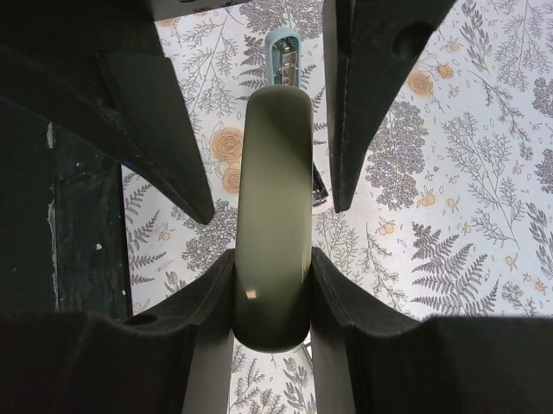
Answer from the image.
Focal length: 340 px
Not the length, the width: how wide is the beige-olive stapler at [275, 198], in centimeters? I'd put it at 2.7 cm.
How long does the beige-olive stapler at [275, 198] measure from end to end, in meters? About 0.101 m, I think.
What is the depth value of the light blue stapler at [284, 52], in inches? The depth is 11.0 in.
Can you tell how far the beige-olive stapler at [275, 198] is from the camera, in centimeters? About 12.4 cm from the camera.
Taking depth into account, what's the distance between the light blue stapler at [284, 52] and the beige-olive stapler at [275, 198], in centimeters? approx 20.0 cm
